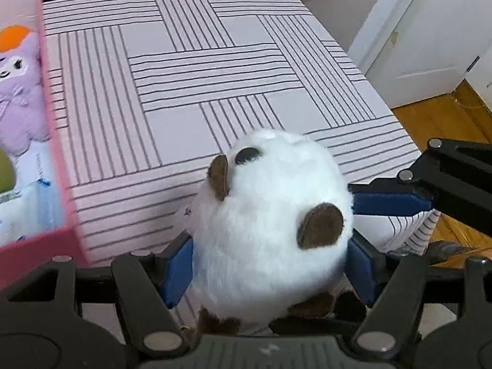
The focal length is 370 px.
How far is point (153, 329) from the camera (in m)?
0.061
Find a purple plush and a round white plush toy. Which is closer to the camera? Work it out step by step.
Purple plush: at (2, 88), depth: about 23.2 cm
Round white plush toy: at (270, 223), depth: about 12.0 cm
Depths: 12.0 < 23.2
Closer to the camera: round white plush toy
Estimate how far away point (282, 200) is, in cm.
12.3
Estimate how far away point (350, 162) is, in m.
0.352
